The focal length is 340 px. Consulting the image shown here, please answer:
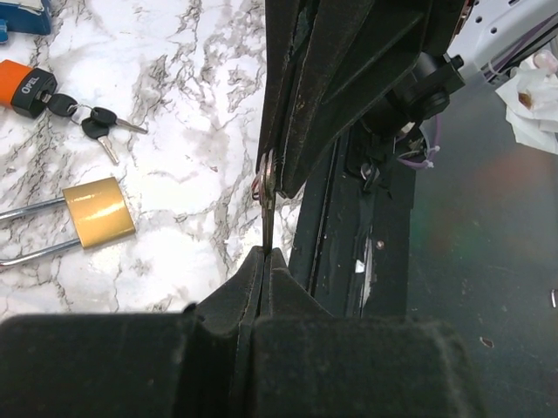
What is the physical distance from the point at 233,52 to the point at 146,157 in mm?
193

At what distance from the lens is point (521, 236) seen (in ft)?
1.792

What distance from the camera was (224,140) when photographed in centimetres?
39.3

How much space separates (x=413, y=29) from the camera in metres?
0.123

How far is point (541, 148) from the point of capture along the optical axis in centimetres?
65.7

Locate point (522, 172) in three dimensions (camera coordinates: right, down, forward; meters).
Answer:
(0.434, -0.073, 0.608)

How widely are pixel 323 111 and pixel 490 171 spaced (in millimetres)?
563

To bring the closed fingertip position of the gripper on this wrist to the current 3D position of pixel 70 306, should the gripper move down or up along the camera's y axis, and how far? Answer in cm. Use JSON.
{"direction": "down", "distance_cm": 5.9}

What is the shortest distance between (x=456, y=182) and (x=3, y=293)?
1.858ft

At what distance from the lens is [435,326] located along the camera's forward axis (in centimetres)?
3.4

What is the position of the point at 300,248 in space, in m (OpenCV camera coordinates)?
(0.022, 0.040, 0.388)

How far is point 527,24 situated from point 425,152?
0.214m

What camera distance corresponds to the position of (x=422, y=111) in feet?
1.277

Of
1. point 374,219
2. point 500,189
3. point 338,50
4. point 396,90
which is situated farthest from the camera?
point 500,189

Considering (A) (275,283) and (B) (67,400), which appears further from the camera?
(A) (275,283)

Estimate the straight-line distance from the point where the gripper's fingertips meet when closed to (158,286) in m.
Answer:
0.202

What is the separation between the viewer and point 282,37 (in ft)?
0.344

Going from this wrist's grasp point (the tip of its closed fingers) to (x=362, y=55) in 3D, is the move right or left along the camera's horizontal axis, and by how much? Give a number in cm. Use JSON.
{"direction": "right", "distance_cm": 3.5}

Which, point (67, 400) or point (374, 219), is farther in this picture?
point (374, 219)

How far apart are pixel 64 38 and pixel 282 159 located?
36.8 cm

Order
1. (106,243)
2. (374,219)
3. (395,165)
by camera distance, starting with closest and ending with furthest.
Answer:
(106,243)
(374,219)
(395,165)

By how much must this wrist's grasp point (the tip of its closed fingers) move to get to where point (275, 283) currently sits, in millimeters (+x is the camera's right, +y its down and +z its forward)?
(5, 2, -48)

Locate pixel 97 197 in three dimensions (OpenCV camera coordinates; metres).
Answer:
(-0.164, -0.014, 0.302)

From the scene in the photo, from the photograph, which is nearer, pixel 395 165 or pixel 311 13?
pixel 311 13

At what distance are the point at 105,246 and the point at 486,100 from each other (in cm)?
68.7

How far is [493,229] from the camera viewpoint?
1.719 feet

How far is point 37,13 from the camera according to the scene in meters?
0.326
